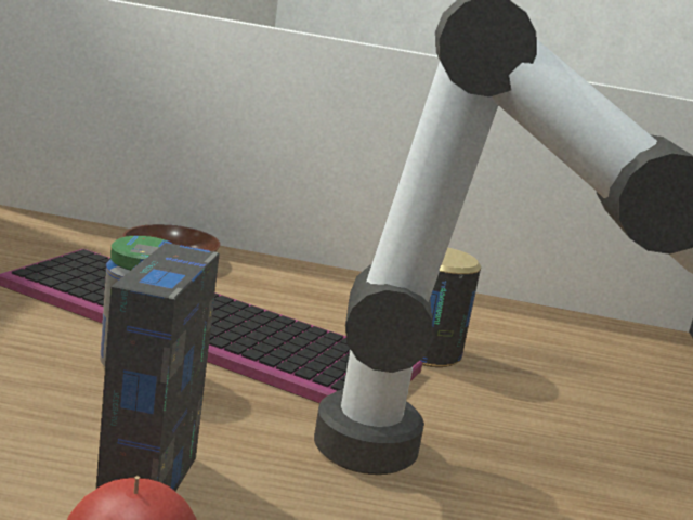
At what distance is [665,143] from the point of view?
0.604 meters

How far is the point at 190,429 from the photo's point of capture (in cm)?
65.6

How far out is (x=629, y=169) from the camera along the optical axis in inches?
22.89

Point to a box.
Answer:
(156, 366)

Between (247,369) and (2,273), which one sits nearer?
(247,369)

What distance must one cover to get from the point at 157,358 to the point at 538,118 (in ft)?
0.982

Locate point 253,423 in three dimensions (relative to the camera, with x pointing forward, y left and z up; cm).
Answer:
(76.1, 7.8, -13.8)

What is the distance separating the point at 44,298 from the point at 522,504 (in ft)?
1.712

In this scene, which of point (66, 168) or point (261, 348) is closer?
point (261, 348)

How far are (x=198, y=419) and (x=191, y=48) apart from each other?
0.588 meters

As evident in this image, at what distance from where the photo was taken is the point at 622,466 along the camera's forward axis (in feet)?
2.575

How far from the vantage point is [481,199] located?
112.9cm

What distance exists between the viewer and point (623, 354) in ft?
3.403

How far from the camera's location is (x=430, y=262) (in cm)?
67.4

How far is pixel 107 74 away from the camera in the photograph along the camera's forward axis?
44.87 inches

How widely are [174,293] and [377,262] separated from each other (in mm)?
184

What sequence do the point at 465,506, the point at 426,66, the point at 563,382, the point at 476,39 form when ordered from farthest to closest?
the point at 426,66, the point at 563,382, the point at 465,506, the point at 476,39

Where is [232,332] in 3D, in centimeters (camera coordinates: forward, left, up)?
(89.2, 11.3, -7.1)
